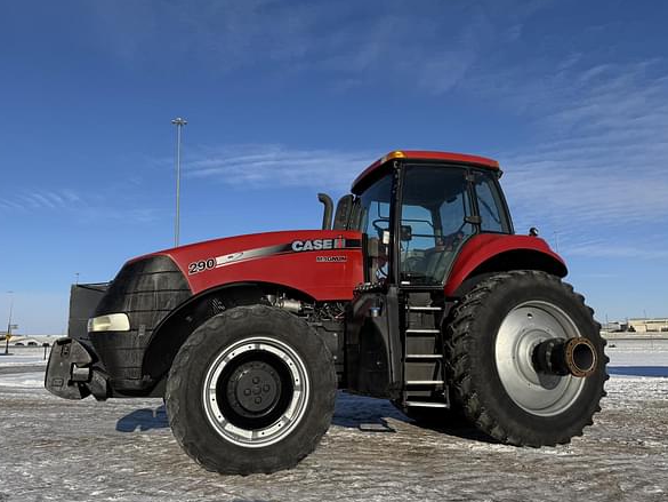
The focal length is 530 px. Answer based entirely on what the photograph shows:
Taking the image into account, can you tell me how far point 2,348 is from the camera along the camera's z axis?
173ft

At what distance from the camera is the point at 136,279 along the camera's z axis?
4075mm

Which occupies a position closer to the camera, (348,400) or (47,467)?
(47,467)

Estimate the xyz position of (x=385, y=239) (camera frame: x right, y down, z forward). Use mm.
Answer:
(448, -98, 4656)

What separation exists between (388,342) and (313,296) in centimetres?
75

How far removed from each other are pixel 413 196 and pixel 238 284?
1827mm

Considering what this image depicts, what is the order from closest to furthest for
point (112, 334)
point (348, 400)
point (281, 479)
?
point (281, 479) < point (112, 334) < point (348, 400)

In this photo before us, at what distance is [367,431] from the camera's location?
17.1ft

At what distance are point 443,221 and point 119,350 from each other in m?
3.01

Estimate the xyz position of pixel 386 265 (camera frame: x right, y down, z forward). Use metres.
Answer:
(0.46, 0.13, 4.65)

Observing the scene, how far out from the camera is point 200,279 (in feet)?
13.3

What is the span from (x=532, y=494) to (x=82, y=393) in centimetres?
340

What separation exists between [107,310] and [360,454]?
223 centimetres

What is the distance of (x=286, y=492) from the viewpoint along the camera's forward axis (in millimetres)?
3099

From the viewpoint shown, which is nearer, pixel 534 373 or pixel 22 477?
pixel 22 477

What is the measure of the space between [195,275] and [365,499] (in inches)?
80.0

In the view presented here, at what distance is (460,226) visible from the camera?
499cm

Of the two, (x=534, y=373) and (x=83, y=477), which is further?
(x=534, y=373)

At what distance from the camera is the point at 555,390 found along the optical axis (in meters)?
4.47

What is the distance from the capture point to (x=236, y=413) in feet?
11.7

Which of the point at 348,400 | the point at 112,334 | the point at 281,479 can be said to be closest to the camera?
the point at 281,479

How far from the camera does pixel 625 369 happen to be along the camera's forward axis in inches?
565

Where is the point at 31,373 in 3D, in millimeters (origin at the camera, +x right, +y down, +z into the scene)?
(-9465, 3826, 16732)
